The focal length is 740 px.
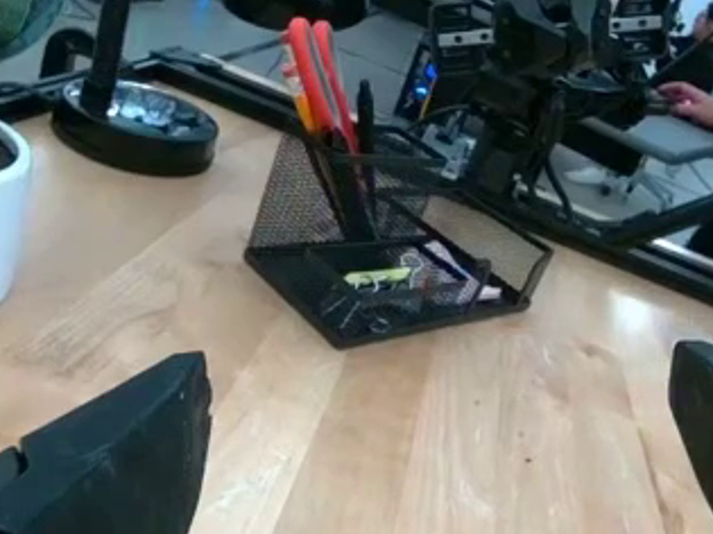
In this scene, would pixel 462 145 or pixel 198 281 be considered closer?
pixel 198 281

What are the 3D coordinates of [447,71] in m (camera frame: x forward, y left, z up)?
(0.583, -0.073, 0.157)

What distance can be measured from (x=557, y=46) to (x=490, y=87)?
193 mm

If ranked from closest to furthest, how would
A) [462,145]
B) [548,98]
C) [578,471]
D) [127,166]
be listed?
[578,471]
[127,166]
[548,98]
[462,145]

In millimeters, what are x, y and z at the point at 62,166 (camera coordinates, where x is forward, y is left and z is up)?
(516, 207, 71)

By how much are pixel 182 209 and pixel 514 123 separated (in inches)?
14.23

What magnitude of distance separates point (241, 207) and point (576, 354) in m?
0.27

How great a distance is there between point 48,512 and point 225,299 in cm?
37.7

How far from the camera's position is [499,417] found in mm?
426

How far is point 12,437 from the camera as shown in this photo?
0.965 ft

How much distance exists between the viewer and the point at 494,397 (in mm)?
445

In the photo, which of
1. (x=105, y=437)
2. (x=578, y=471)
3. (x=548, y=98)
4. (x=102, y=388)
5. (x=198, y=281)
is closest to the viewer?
(x=105, y=437)

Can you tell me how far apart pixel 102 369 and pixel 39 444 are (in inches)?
11.27

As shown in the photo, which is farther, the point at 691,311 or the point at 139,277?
the point at 691,311

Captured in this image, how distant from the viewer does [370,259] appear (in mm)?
502

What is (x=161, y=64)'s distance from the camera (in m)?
0.76

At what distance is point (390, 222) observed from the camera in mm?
497

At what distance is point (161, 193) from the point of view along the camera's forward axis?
53.3cm

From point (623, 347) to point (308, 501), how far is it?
0.35 meters

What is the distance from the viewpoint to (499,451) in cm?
39.7

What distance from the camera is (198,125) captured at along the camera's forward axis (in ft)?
1.96

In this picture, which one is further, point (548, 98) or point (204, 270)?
point (548, 98)

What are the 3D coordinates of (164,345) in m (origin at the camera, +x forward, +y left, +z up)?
(0.380, 0.099, -0.040)
